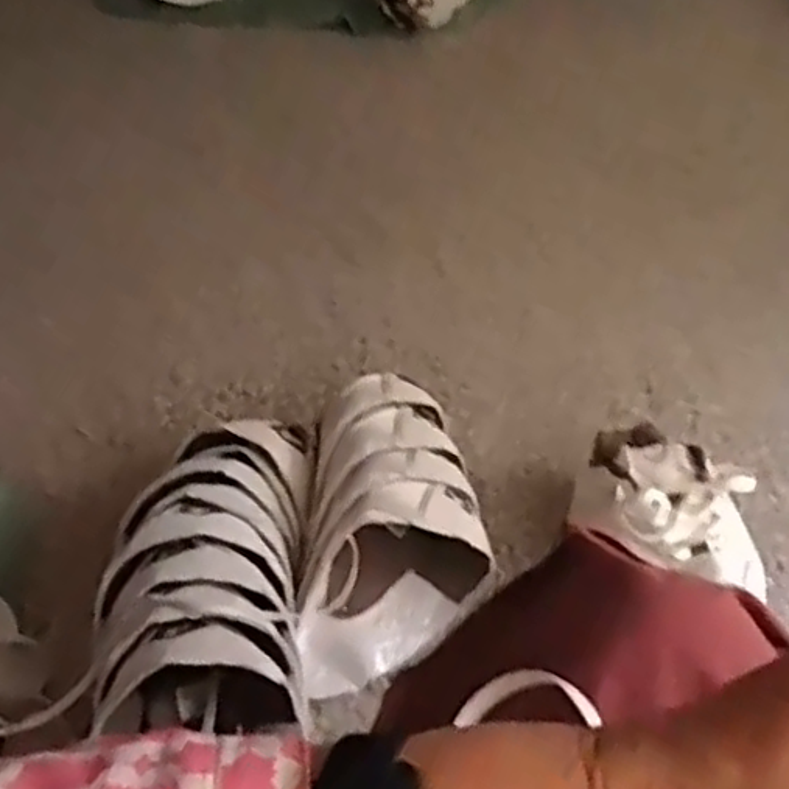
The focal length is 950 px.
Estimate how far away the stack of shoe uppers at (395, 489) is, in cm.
86.7
